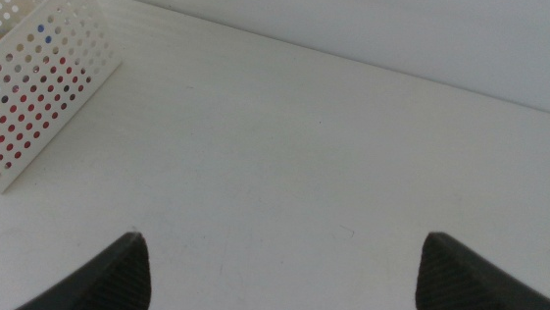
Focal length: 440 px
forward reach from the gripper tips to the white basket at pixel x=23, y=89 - 361 millimetres
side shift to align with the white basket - Left: 258 millimetres
